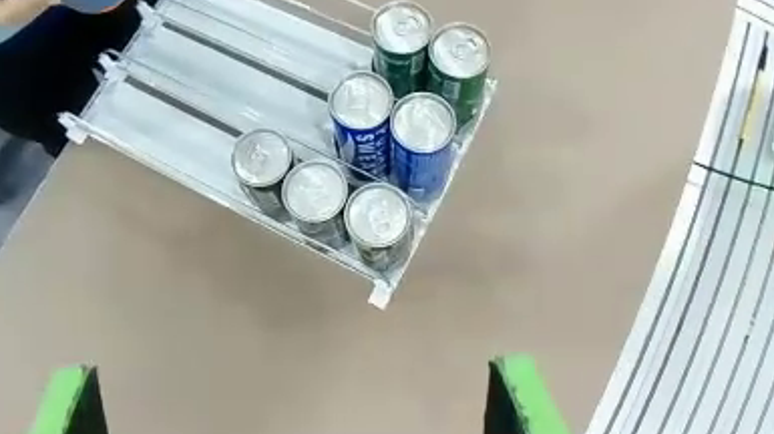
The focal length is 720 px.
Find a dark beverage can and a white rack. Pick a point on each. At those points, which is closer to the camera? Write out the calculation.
Dark beverage can: at (380, 218), depth ≈ 55.5 cm
White rack: at (234, 57), depth ≈ 76.1 cm
Comparison: 55.5 < 76.1
Closer to the camera: dark beverage can
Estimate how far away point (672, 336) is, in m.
0.725
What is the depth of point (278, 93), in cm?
73.7
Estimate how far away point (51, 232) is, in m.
0.719
